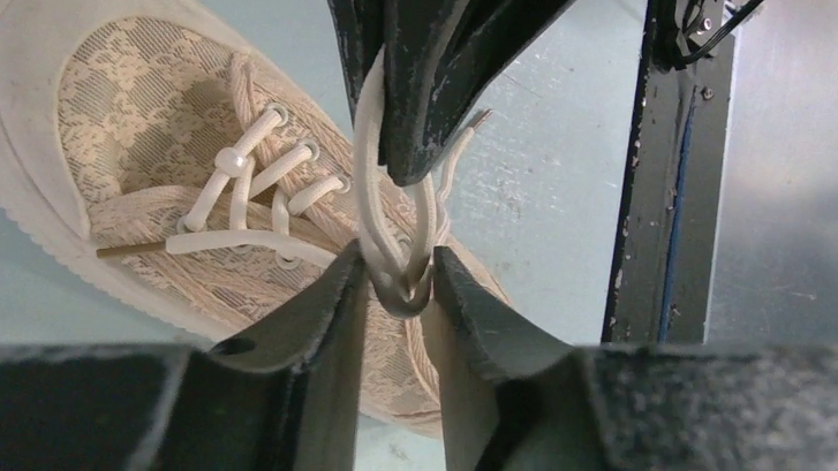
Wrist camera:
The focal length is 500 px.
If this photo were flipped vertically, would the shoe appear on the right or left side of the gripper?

left

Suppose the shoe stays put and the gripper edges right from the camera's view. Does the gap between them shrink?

no

